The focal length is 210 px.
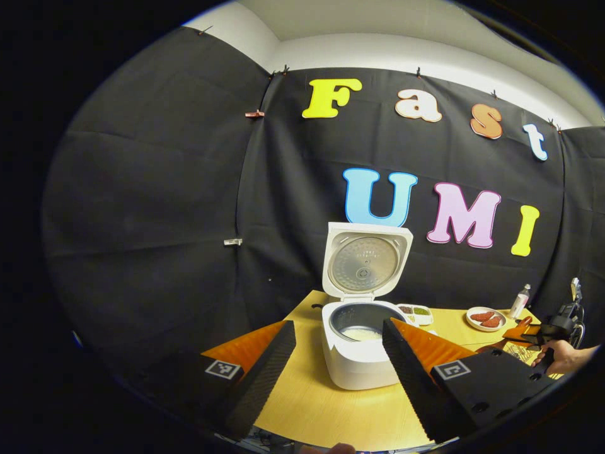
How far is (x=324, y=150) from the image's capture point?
35.22 inches

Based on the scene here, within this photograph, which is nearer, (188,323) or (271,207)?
(188,323)

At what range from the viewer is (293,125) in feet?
3.061

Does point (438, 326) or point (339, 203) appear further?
point (339, 203)

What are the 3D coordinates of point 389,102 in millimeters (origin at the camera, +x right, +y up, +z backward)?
(400, 722, -763)

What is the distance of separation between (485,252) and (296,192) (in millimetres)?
978

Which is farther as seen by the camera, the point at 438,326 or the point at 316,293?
the point at 316,293

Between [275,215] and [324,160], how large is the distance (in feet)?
1.270

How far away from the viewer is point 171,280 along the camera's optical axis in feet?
2.145

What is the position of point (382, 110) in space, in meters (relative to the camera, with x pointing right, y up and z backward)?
(0.363, 0.660, -0.783)

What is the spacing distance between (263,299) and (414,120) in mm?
1318

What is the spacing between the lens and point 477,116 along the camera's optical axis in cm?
58.1

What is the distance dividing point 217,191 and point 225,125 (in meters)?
0.359

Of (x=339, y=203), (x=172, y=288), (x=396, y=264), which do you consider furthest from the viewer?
(x=339, y=203)

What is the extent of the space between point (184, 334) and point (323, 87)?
1.547m

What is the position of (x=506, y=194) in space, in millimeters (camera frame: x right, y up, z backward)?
(970, 193, -584)

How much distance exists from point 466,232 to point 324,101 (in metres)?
1.034

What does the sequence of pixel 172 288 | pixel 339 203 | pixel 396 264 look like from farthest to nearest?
pixel 339 203
pixel 172 288
pixel 396 264

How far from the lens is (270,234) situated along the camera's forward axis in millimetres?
1005

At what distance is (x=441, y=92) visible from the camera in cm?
64.0

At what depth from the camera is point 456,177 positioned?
690mm

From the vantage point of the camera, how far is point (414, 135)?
0.744 m

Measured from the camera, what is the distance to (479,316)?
0.518 meters
